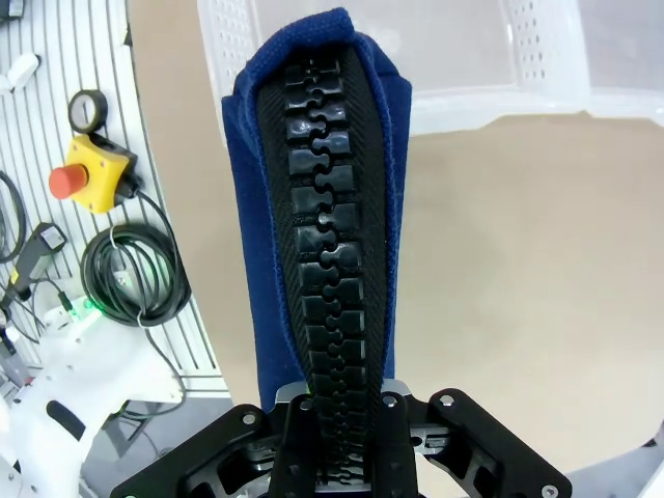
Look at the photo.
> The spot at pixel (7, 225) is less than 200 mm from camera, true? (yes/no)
no
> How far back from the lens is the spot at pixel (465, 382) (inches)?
13.7 in
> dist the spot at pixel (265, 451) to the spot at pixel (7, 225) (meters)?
0.659 m
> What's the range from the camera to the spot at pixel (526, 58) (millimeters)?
213 mm
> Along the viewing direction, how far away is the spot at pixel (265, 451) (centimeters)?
9.6 cm
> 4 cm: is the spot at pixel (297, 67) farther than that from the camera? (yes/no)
yes
